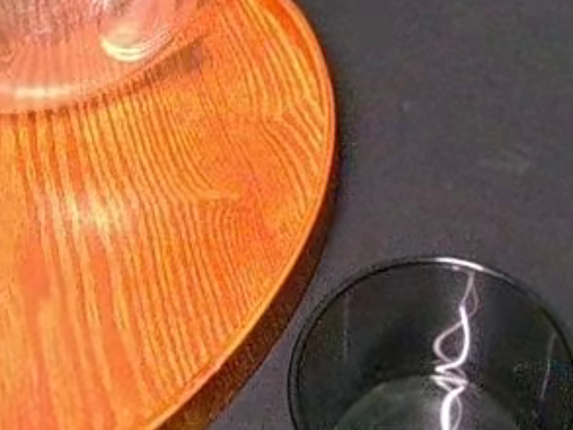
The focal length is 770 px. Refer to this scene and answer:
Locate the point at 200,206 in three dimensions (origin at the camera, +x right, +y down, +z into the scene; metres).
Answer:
(-0.030, -0.003, 0.281)

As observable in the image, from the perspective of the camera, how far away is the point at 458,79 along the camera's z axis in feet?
1.032

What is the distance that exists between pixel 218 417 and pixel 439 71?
17.2cm

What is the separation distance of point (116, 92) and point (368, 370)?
17.4 centimetres

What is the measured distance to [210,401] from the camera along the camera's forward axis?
8.83 inches

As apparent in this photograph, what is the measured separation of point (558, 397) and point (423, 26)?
0.691 feet

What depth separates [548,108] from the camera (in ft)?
0.972

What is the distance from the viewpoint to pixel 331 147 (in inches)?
10.64

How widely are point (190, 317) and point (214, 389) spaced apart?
0.034 m

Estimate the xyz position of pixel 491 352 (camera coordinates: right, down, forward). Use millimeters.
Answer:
(55, 37, 203)

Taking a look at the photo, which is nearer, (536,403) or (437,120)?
(536,403)

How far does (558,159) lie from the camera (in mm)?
278

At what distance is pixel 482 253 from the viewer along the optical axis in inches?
10.03

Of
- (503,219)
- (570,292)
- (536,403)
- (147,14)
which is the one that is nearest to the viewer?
(536,403)

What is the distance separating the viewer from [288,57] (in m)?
0.331

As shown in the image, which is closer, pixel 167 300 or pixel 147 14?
pixel 167 300

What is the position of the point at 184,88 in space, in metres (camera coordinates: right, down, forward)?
(-0.041, -0.052, 0.326)

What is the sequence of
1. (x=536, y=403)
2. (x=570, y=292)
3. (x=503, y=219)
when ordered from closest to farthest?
(x=536, y=403) < (x=570, y=292) < (x=503, y=219)

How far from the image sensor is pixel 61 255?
0.902 ft

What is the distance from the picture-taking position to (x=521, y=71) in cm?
31.4

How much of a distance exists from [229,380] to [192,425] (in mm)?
16

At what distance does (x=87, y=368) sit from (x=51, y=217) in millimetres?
67
